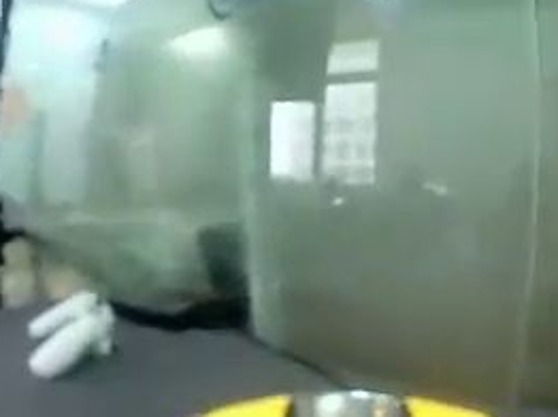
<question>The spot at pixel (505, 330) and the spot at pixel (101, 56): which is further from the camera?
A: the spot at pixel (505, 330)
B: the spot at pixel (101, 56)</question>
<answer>B</answer>
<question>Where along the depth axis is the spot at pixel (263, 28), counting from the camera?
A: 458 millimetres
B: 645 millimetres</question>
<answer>B</answer>
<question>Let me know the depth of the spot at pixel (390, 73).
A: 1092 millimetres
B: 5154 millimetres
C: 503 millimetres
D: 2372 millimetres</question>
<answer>C</answer>
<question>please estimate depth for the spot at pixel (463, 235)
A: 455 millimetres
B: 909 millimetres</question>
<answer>A</answer>
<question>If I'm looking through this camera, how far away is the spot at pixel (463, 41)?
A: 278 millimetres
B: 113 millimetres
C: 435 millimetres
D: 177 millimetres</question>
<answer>C</answer>
